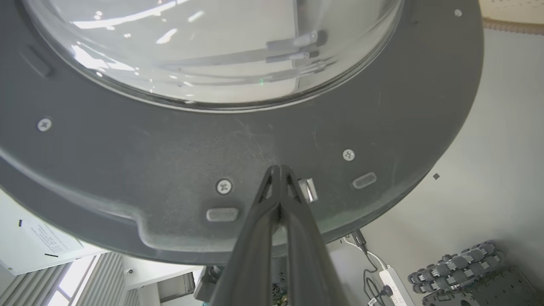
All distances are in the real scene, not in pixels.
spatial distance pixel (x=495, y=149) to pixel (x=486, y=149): 1.8 cm
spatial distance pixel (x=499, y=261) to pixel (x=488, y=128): 23.5 cm
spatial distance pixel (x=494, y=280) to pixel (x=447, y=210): 16.2 cm
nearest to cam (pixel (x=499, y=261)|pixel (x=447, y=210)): Pixel (x=499, y=261)
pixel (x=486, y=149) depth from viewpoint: 38.4 cm
